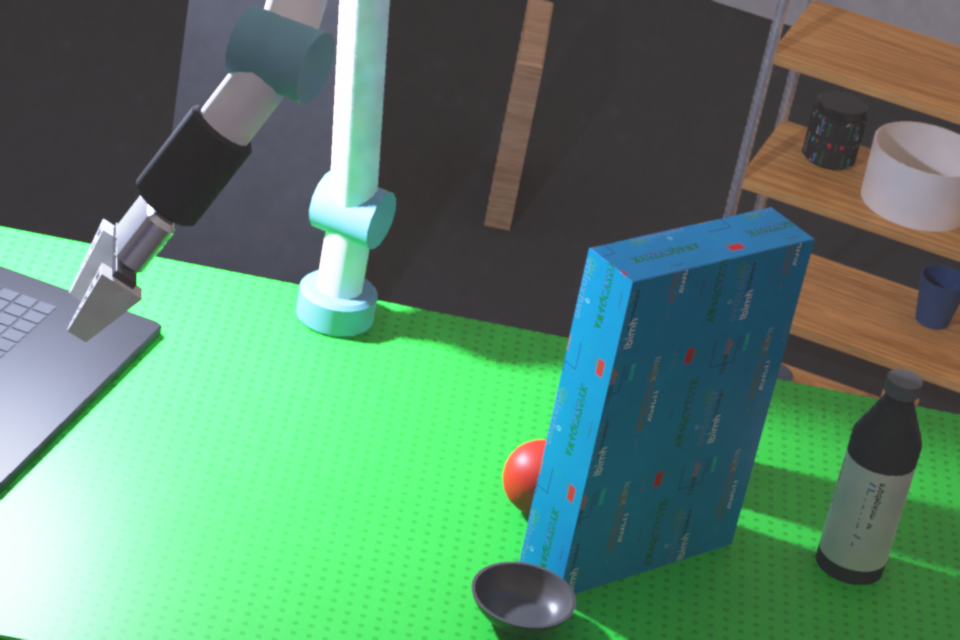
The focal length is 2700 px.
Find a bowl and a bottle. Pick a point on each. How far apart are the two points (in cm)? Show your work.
Bowl: at (523, 597), depth ≈ 222.6 cm
Bottle: at (873, 485), depth ≈ 227.8 cm
Difference across the image ≈ 30.9 cm
Depth difference = 227.8 − 222.6 = 5.2 cm
Distance = √(difference across the image² + depth difference²) = √(30.9² + 5.2²) = 31.3 cm
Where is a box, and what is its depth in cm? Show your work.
Location: (664, 396)
Edges: (609, 582), (708, 221)
Span in the image = √((708 − 609)² + (582 − 221)²) = 374 px
True span ≈ 32.2 cm
Depth = focal length × true span ÷ span in the image = 2700 × 32.2 ÷ 374 = 232.5 cm
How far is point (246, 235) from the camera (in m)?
3.949
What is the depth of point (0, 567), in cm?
214.8
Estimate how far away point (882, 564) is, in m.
2.332
